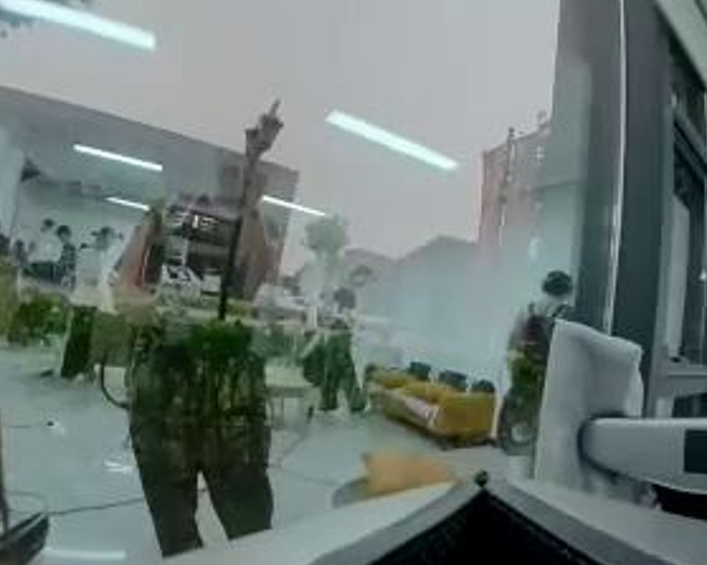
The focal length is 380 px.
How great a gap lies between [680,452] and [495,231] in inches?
31.67

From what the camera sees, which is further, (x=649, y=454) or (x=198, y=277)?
(x=198, y=277)

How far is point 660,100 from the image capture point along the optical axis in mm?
734

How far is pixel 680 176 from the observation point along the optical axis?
91.4 cm

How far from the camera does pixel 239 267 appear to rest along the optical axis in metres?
0.672

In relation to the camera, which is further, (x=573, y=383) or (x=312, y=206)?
(x=312, y=206)

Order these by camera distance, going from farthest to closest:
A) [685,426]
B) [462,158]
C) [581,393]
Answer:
[462,158], [581,393], [685,426]

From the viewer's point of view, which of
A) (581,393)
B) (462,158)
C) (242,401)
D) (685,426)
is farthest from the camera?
(462,158)

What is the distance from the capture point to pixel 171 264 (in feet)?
2.083

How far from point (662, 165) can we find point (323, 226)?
811 mm

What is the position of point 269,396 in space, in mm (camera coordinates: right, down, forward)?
(-146, 190, 651)

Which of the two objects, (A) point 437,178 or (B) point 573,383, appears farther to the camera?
(A) point 437,178

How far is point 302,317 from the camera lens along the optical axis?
0.701 meters

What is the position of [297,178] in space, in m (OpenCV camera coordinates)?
(-0.107, -0.192, 0.725)

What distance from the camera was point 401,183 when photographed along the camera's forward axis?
2.615ft

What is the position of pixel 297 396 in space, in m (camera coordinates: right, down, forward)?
(-0.102, 0.197, 0.670)

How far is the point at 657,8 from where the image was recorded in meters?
0.750

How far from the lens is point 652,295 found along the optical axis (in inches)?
26.83

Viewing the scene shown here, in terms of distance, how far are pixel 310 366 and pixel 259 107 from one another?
18.70 inches

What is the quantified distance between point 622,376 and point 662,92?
1.033 m

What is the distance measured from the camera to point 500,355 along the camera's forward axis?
83.2 cm

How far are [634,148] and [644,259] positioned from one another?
0.315 metres

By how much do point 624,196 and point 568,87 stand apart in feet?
1.350
